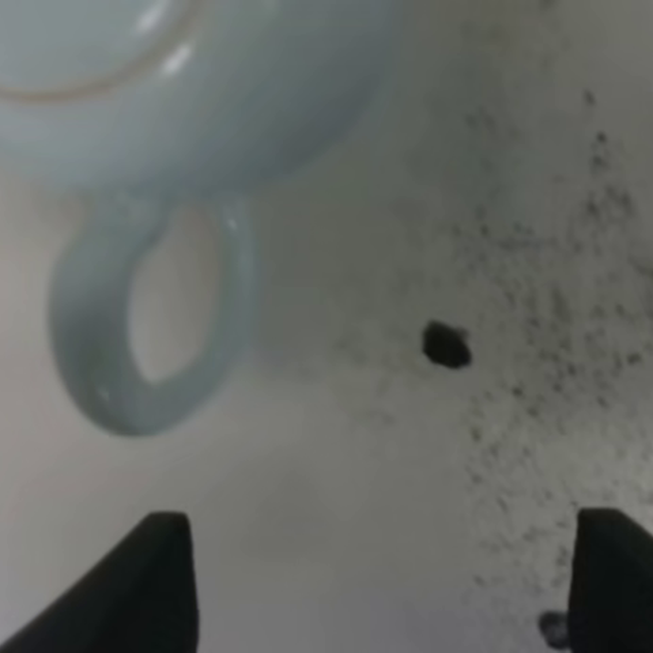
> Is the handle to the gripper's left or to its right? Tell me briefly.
Hmm, left.
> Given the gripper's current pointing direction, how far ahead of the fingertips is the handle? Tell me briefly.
About 2.4 inches, forward only.
